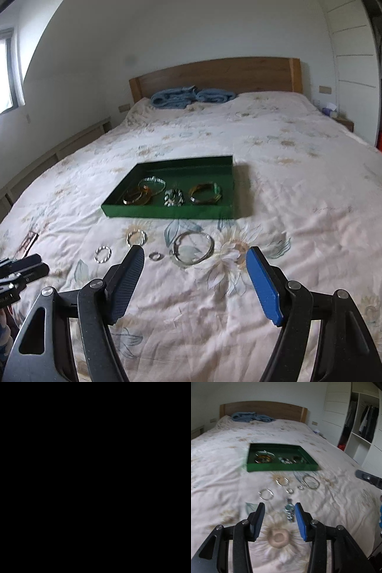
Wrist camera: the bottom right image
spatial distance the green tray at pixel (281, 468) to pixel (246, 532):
11.4 in
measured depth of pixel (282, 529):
7.0 in
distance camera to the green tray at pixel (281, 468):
13.3 in
